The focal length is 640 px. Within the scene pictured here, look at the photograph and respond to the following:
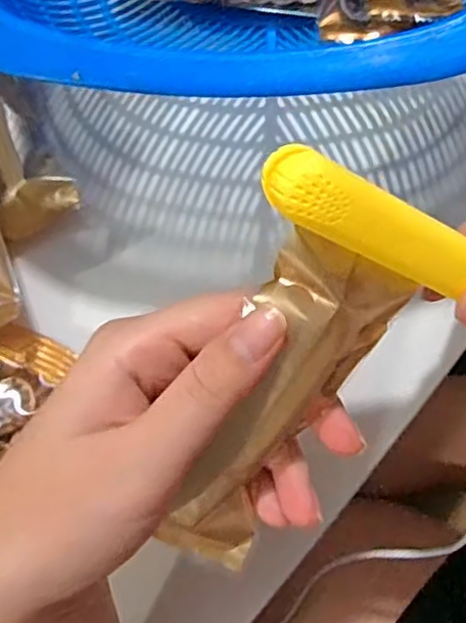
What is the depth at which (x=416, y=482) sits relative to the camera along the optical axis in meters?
0.484

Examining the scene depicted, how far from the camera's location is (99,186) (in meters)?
0.337

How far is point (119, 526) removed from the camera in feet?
0.636

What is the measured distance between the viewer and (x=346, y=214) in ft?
0.563

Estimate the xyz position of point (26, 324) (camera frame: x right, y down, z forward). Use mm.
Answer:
(-95, 4, 337)

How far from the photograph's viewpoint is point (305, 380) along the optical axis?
0.207 metres

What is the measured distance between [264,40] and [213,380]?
0.196m

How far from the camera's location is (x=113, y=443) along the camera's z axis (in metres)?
0.193

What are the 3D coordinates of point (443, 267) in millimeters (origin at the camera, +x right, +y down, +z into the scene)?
(64, -13, 188)

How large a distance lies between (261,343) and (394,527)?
35.1 centimetres

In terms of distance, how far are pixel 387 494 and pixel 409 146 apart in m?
0.286

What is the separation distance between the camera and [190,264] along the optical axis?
322mm

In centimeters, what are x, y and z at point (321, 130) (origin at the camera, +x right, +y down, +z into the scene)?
(4.6, -9.2, 31.5)

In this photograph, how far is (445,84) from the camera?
302mm

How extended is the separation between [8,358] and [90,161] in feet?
0.335

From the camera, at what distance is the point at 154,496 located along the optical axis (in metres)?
0.194

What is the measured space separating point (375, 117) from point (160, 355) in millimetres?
176
